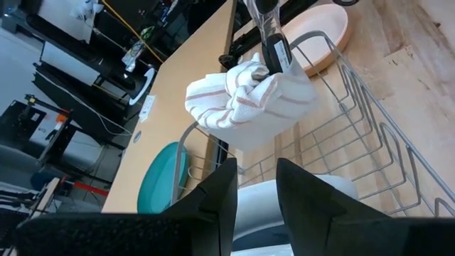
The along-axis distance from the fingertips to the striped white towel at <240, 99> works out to 21.1 cm.
